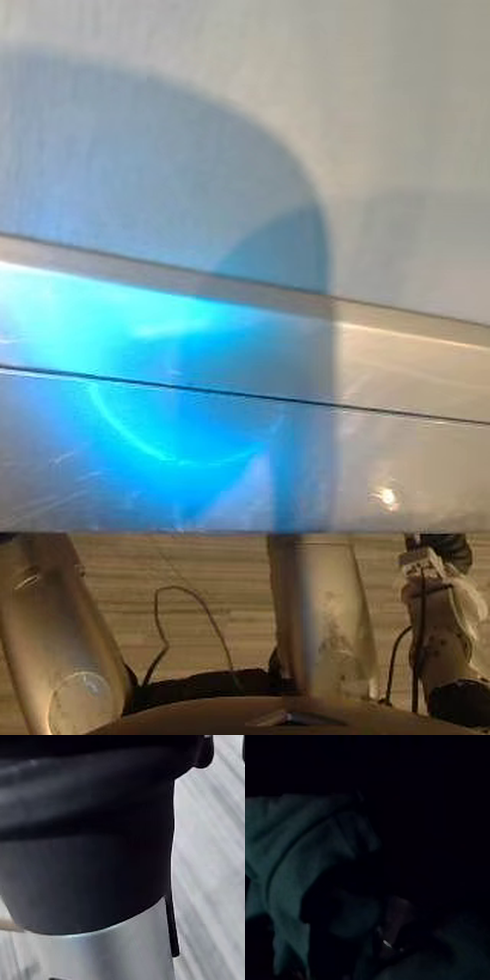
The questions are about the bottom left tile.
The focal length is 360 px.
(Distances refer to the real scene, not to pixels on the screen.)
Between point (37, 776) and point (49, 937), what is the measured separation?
2.7 cm

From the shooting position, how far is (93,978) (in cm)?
6.7

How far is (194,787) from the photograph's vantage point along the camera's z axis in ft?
2.40

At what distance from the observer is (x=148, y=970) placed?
73mm

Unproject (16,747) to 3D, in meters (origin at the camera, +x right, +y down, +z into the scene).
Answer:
(-0.013, -0.014, 0.050)

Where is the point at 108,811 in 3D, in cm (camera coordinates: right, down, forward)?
(-0.2, -0.7, 5.3)

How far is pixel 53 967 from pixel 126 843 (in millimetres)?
26

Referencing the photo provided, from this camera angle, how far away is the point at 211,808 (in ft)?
2.25

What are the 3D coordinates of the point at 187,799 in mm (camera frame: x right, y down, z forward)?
(133, -123, 734)

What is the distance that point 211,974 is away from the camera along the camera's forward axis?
0.59 meters

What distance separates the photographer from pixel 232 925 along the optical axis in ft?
1.93

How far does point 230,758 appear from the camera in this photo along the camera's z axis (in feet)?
2.27

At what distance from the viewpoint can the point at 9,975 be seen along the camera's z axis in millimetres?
911

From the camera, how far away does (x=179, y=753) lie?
5.8 cm
